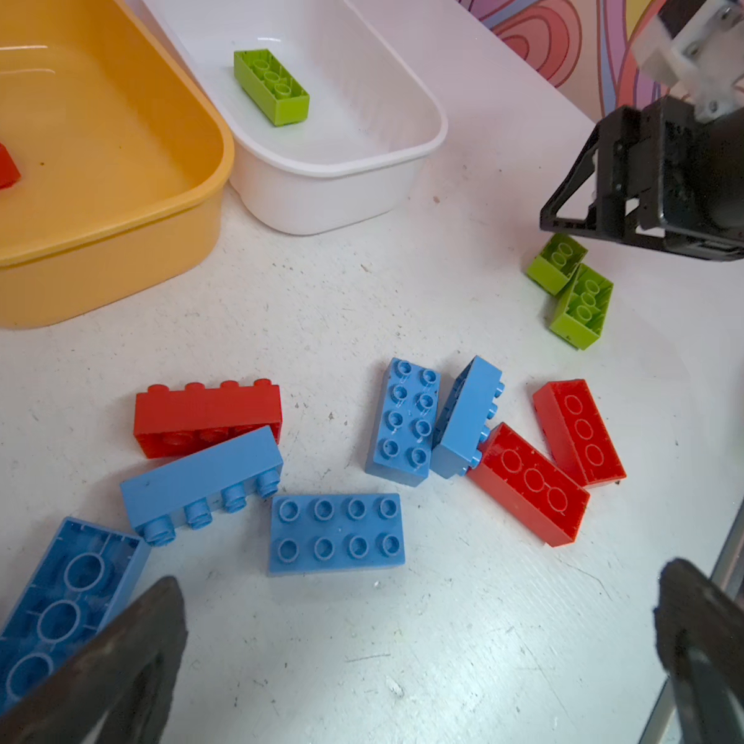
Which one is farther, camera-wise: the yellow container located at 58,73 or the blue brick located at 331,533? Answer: The yellow container, by depth.
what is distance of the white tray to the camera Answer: Estimated at 24.2 cm.
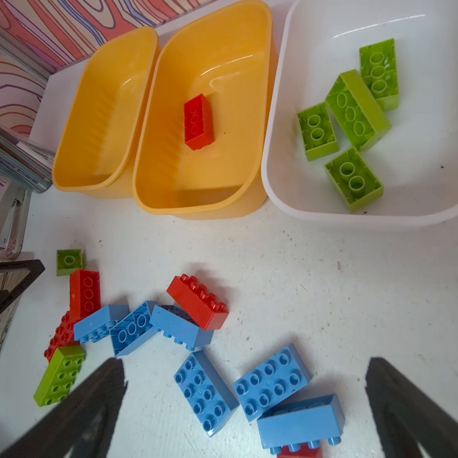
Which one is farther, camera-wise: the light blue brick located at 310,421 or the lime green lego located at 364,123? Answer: The lime green lego, by depth.
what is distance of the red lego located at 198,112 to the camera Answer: Estimated at 35.0 cm.
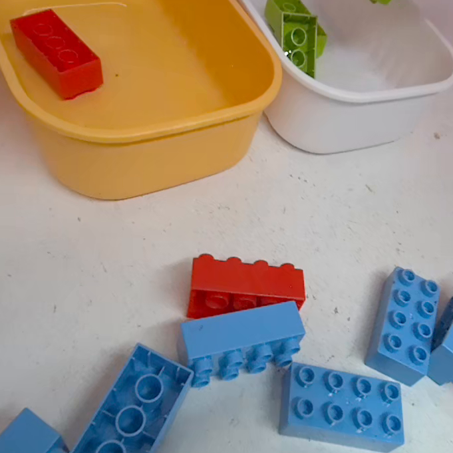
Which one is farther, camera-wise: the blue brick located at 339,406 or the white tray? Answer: The white tray, by depth.
